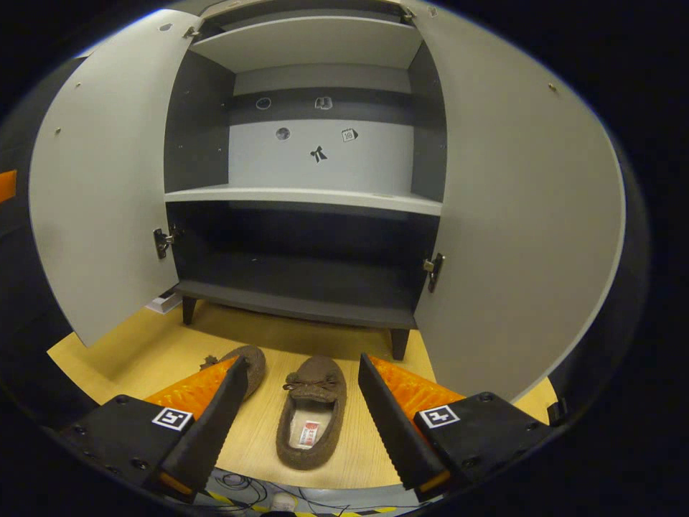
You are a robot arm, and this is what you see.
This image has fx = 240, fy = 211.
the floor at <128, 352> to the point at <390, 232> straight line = 69.0 cm.
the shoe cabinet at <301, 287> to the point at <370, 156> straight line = 39.7 cm.
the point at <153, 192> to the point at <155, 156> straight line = 7.5 cm.
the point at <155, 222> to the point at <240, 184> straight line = 31.6 cm.
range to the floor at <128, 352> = 27.0 cm.
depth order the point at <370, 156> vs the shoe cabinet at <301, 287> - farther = The point at <370, 156>.
